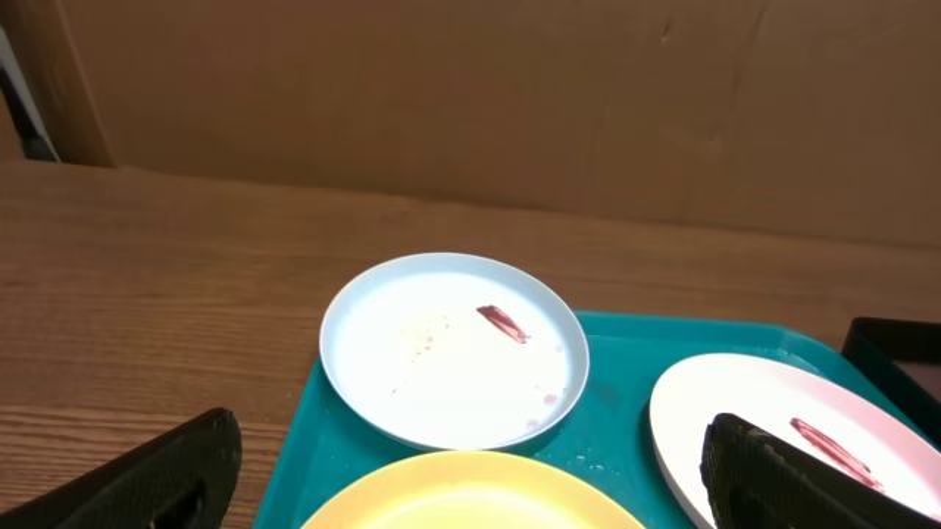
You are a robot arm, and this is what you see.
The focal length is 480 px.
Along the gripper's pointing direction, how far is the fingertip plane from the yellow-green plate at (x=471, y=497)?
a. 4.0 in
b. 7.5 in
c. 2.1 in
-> a. 4.0 in
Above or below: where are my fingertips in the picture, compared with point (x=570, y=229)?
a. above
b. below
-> b. below
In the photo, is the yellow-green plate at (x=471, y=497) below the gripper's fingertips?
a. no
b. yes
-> b. yes
